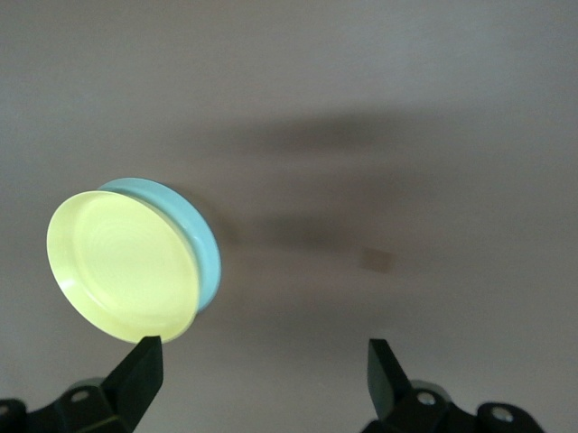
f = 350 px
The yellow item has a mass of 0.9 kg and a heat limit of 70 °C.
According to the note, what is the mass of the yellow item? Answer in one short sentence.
The yellow item has a mass of 0.9 kg.
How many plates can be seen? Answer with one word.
Two
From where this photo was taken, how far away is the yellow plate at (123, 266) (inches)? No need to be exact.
15
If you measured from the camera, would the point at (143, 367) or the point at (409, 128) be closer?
point at (143, 367)
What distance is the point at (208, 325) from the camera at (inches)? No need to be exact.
17
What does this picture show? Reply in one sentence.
A pale yellow plate overlaps a light blue one above a plain grey surface, with black gripper fingers at the bottom edge.
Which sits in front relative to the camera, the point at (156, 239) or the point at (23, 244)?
point at (156, 239)
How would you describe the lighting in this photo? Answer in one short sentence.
The lighting is dim, with soft shadows on the grey surface.
